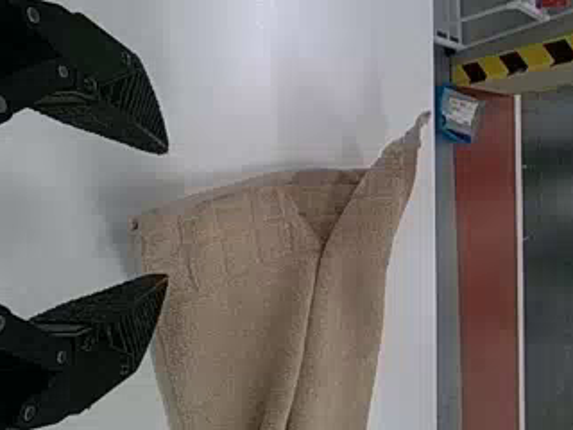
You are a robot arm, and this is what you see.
Estimate the distance between the camera and the towel @ [240, 269]. ~27 centimetres.
Depth reading at the point at [264, 316]? ~28 centimetres.
What's farther from the viewpoint: the point at [419, 283] or the point at [484, 24]? The point at [484, 24].
Which one's nearer, the point at [545, 194] or the point at [396, 68]? The point at [396, 68].
